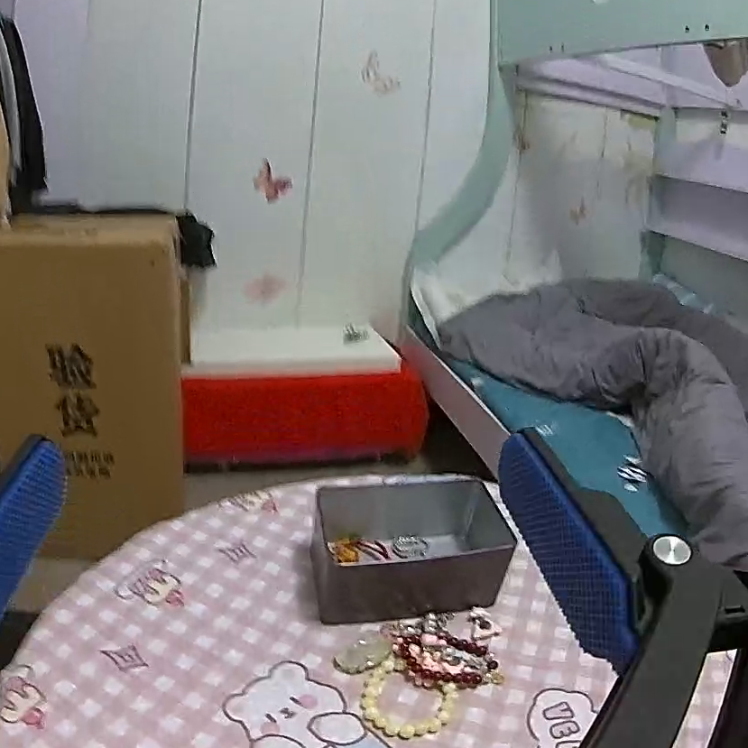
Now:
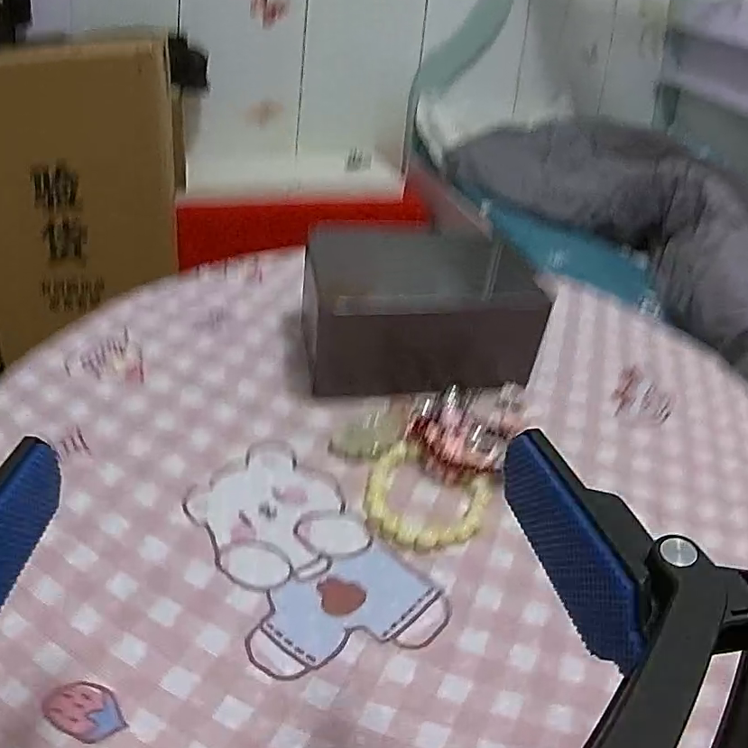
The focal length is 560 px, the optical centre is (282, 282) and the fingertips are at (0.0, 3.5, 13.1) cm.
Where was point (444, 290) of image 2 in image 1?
[429, 530]
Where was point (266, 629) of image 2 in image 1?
out of view
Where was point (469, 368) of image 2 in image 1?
[447, 595]
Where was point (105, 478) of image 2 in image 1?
[159, 687]
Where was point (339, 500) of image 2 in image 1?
[342, 703]
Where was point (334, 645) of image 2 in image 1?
out of view
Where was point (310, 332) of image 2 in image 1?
[319, 566]
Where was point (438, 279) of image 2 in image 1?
[425, 519]
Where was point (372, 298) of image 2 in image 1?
[369, 543]
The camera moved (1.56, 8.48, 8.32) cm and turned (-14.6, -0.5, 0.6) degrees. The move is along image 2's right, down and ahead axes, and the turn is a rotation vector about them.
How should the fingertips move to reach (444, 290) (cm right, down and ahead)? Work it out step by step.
Match in image 1: (429, 530)
Lens distortion: too large to triangulate
Depth by eye ≈ 36.9 cm
Right of the camera ≈ 11.0 cm
Down from the camera ≈ 0.6 cm
From the fingertips = (right, down, depth) - fingertips = (11.0, 0.6, 36.9) - (0.0, 3.5, 13.1) = (11.0, -2.9, 23.8) cm
Between the fingers? no
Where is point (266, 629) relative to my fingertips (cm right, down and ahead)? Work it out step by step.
Match in image 1: out of view, so can't triangulate
Depth by eye ≈ 19.7 cm
Right of the camera ≈ -0.7 cm
Down from the camera ≈ 14.2 cm
From the fingertips = (right, down, depth) - fingertips = (-0.7, 14.2, 19.7) - (0.0, 3.5, 13.1) = (-0.7, 10.7, 6.6) cm
Between the fingers? no
